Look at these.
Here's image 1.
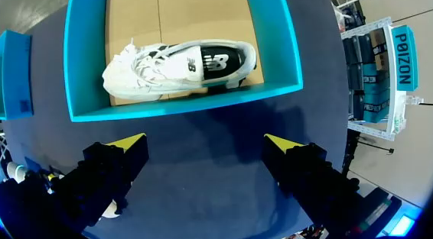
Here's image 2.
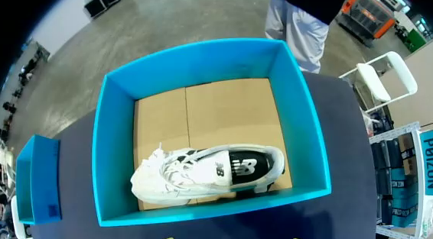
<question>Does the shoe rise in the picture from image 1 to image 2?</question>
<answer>no</answer>
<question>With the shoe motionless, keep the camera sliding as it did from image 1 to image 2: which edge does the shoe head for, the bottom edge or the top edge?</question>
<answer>the bottom edge</answer>
